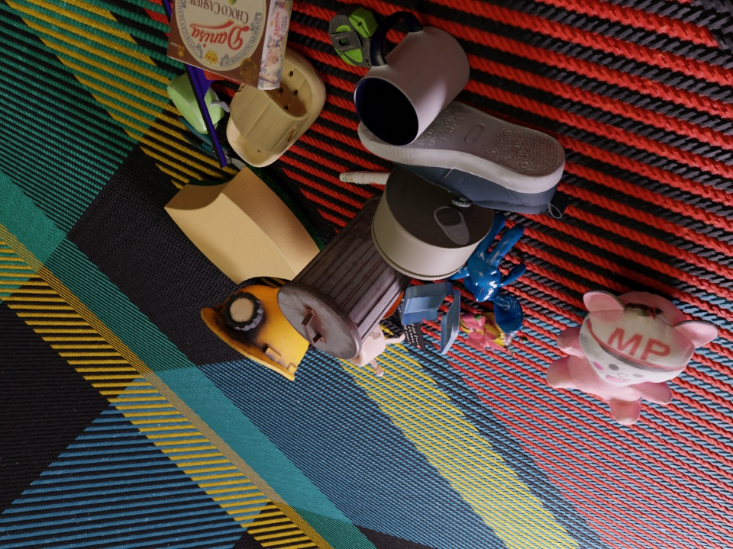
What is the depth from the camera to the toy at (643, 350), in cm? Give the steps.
Opposite edges: (558, 335), (671, 397)
Actual size across the view ≈ 14.9 cm
Size in the image = √((671 - 558)² + (397 - 335)²) = 129 px
Focal length ≈ 700 px
Depth = focal length · actual size / size in the image = 700 · 14.9 / 129 = 80.9 cm
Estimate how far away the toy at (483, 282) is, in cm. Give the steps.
Opposite edges: (503, 214), (503, 333)
Actual size across the view ≈ 14.9 cm
Size in the image = 333 - 214 = 119 px
Depth = focal length · actual size / size in the image = 700 · 14.9 / 119 = 87.6 cm
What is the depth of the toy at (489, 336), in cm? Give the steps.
Opposite edges: (464, 339), (511, 339)
Actual size across the view ≈ 6.6 cm
Size in the image = 511 - 464 = 47 px
Depth = focal length · actual size / size in the image = 700 · 6.6 / 47 = 98.3 cm
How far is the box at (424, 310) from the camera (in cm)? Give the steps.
Opposite edges: (441, 282), (441, 354)
Actual size across the view ≈ 10.0 cm
Size in the image = 354 - 282 = 72 px
Depth = focal length · actual size / size in the image = 700 · 10.0 / 72 = 97.2 cm
